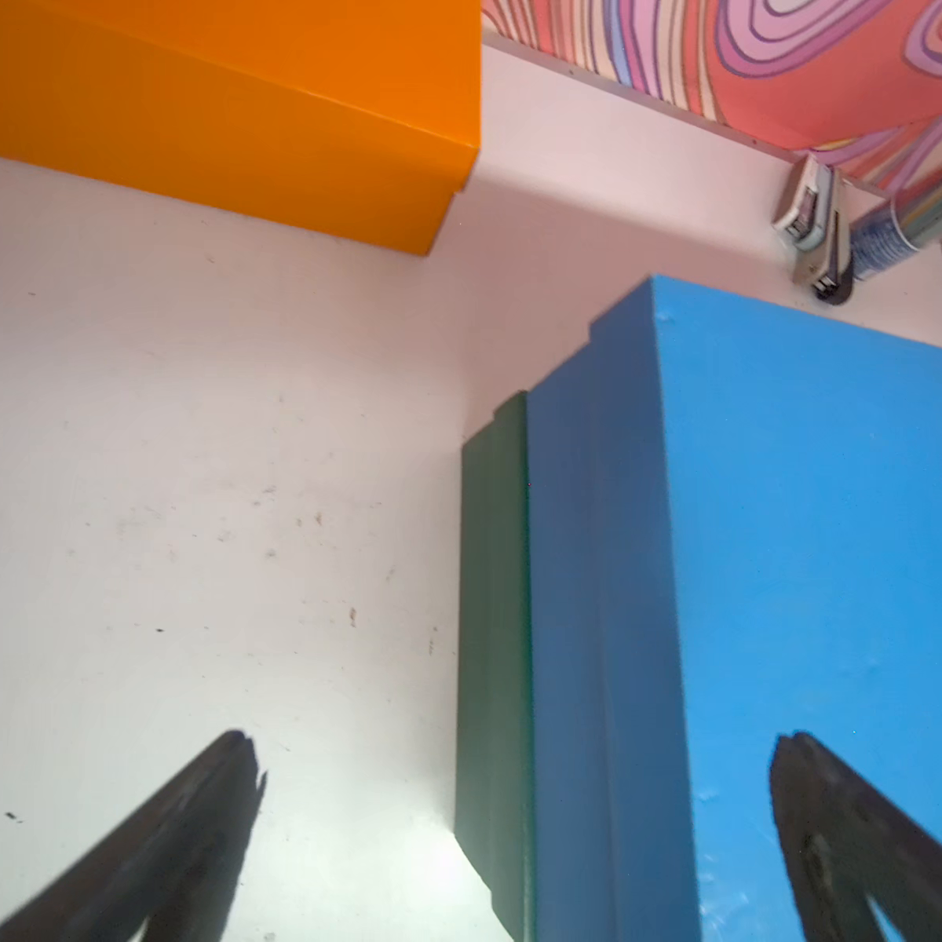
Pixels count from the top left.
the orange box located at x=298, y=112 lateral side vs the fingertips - left
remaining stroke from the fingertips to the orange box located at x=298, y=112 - 10.8 in
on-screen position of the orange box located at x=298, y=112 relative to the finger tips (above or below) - above
